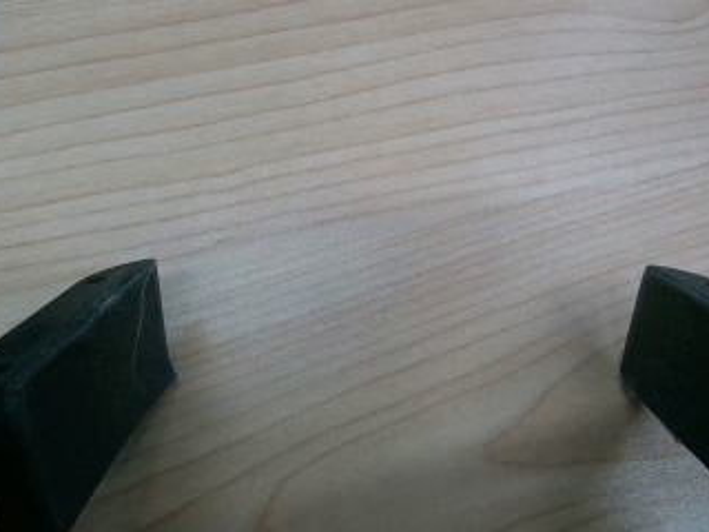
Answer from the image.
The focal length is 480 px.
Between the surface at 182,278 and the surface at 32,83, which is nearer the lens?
surface at 182,278

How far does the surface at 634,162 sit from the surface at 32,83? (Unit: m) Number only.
0.160

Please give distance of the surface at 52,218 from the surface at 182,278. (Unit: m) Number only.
0.037

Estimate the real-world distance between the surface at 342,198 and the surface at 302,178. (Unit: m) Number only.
0.011

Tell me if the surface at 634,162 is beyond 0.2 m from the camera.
No.

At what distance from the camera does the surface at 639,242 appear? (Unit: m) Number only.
0.112

